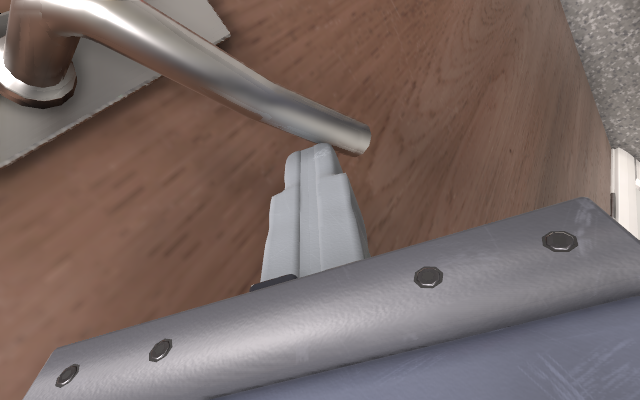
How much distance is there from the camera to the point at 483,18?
18.44 inches

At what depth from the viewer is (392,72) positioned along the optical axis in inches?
11.74

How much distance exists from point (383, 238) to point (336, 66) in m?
0.122

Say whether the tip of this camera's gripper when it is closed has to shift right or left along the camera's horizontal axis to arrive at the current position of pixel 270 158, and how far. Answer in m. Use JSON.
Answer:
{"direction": "left", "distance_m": 0.025}

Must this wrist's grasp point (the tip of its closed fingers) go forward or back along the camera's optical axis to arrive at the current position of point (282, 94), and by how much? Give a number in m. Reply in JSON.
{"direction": "back", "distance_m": 0.031}

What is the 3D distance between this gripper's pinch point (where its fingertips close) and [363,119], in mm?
119

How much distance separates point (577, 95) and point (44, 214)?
0.965 metres

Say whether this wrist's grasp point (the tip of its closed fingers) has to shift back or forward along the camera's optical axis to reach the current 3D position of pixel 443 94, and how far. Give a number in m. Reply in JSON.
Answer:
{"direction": "forward", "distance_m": 0.199}

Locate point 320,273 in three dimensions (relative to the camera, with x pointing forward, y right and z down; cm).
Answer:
(7.0, 0.0, 1.4)

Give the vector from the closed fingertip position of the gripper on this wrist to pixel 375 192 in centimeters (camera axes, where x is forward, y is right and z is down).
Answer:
(10.1, 4.1, 0.8)

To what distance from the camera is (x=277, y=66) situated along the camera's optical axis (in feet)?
0.701

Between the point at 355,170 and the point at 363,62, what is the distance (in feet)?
0.286

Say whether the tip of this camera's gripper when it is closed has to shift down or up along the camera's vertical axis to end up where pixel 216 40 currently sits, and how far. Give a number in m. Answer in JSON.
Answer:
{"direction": "up", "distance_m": 0.065}

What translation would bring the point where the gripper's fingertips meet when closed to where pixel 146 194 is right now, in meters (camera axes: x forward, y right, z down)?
(-0.003, -0.070, 0.011)

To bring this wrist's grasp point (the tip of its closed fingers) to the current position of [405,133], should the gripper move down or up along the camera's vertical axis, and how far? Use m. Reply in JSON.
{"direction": "up", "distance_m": 0.040}

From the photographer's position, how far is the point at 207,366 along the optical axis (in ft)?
0.202

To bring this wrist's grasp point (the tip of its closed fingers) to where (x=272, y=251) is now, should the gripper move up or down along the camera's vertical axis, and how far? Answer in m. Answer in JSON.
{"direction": "down", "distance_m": 0.028}

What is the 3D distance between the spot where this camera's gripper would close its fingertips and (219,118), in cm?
6.1

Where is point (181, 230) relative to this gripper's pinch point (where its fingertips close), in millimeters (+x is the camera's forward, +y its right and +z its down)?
(4, -58, 27)

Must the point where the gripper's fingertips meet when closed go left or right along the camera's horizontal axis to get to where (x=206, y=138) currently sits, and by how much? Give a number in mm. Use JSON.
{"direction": "left", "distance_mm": 52}
